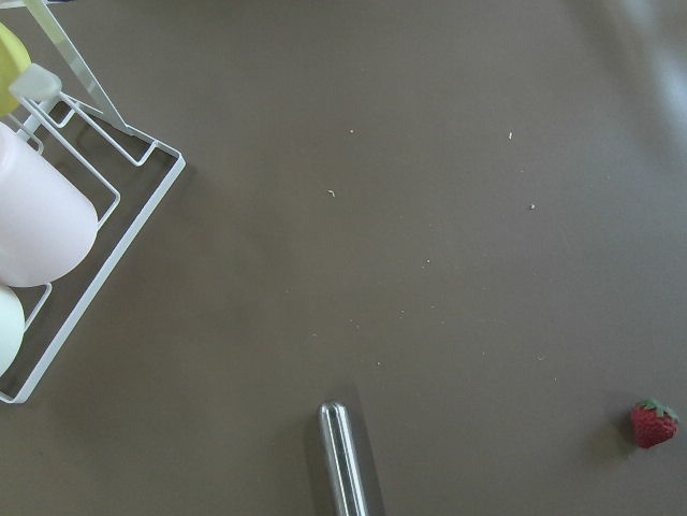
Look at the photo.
(1) I'd like the distance from the camera to point (364, 429). [metres] Number only.
Solution: 0.379
(2) Check: point (284, 26) nearer than 0.34 meters to camera? Return a boolean.
Solution: False
(3) From where the camera stands, is point (488, 23) or point (651, 426) closer?
Solution: point (651, 426)
(4) between point (280, 176) and point (44, 162) which is further from camera
Solution: point (280, 176)
(5) Please report the distance between the lens and point (318, 70). [metres] Number only.
Solution: 0.467
